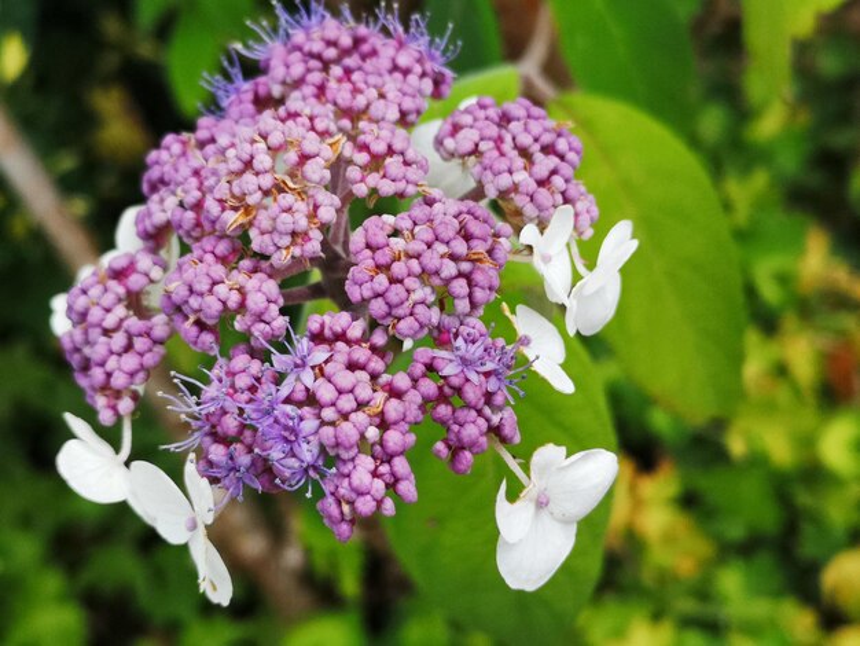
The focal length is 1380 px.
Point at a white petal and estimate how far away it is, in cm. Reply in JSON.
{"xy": [162, 502], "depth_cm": 23.5}
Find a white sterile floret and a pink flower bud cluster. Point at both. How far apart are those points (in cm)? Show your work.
White sterile floret: pixel (184, 521), depth ≈ 23.5 cm
Pink flower bud cluster: pixel (311, 419), depth ≈ 22.3 cm
Gap in the image plane ≈ 2.9 cm
Depth gap = 23.5 − 22.3 = 1.2 cm
Distance = √(gap in the image plane² + depth gap²) = √(2.9² + 1.2²) = 3.1 cm
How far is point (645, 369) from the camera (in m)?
0.303
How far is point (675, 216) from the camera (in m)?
0.303
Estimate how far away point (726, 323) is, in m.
0.303
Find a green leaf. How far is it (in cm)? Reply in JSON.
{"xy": [666, 260], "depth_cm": 30.3}
